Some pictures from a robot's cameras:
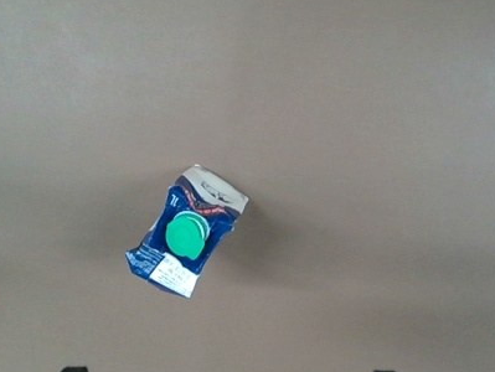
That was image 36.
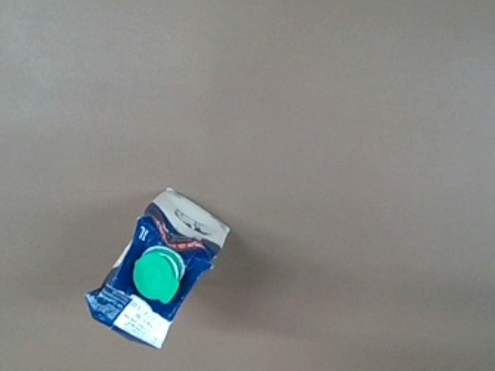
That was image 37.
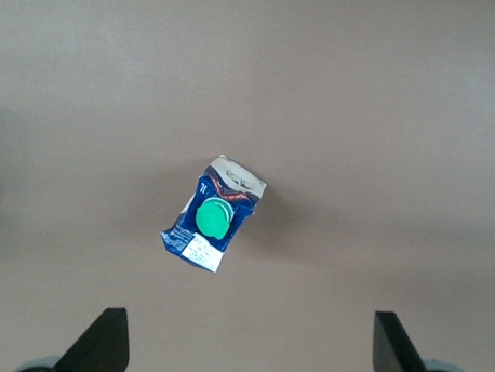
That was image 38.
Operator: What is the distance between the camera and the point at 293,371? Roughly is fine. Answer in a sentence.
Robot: From the lens, the point at 293,371 is about 61 cm away.
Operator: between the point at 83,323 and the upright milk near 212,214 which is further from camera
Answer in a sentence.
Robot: Between the point at 83,323 and the upright milk near 212,214, the one lying at greater depth is the point at 83,323.
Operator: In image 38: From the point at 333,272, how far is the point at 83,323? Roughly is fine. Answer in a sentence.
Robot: The point at 333,272 and the point at 83,323 are 37 cm apart.
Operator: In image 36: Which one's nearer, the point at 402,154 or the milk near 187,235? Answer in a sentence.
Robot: In the depth comparison of the point at 402,154 and the milk near 187,235, the closer one is the milk near 187,235.
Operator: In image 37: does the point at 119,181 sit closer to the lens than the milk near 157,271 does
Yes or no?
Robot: no
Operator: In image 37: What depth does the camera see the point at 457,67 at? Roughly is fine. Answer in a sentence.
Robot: The camera is separated from the point at 457,67 by 55 cm.
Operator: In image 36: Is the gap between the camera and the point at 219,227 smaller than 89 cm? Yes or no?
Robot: yes
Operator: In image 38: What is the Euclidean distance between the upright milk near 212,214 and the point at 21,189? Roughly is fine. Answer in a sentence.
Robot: The distance separating the upright milk near 212,214 and the point at 21,189 is roughly 36 cm.
